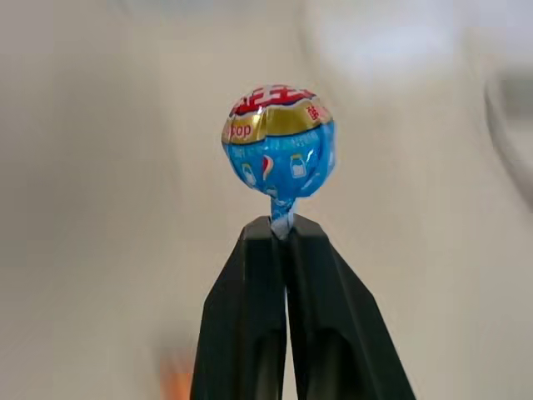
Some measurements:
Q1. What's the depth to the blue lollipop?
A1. 8.0 cm

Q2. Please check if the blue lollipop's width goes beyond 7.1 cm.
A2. No

